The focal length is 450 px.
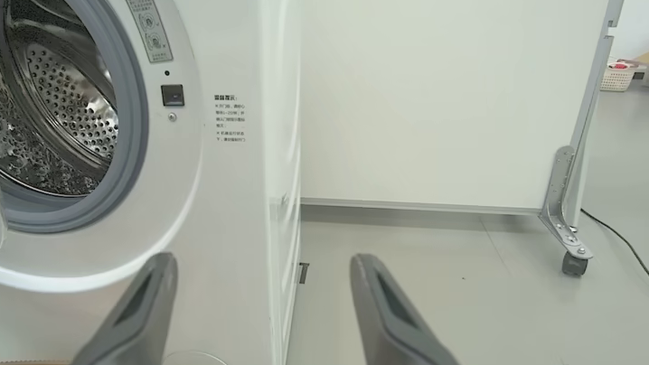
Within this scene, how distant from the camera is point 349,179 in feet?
3.72

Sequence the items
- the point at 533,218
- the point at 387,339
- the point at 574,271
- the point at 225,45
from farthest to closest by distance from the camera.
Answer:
the point at 533,218 > the point at 574,271 > the point at 225,45 > the point at 387,339

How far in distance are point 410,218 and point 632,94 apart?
7.119 feet

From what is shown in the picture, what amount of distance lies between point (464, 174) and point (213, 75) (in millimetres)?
819

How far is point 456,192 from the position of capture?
113.4 centimetres

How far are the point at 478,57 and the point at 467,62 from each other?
2.2cm

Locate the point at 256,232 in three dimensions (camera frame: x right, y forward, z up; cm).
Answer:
(-7.4, 47.3, -5.3)

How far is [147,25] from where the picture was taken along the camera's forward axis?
42.0 cm

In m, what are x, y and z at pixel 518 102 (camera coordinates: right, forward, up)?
(0.404, 1.060, 0.162)

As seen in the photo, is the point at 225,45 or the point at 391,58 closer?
the point at 225,45

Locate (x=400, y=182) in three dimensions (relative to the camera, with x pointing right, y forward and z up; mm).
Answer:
(179, 1132, -5)

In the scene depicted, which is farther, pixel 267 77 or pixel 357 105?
pixel 357 105

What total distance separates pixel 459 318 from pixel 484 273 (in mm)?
183

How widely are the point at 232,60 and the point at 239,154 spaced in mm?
86

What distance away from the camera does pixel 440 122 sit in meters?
1.08

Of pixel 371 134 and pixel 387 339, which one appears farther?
pixel 371 134

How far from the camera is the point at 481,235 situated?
3.821 feet

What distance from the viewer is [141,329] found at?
0.250 feet

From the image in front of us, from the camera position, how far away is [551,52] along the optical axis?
1.03m

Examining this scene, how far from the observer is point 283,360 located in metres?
0.63

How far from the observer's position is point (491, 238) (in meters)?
1.15

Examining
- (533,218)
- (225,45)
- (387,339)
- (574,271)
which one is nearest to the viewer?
(387,339)

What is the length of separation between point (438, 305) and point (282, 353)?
1.255ft
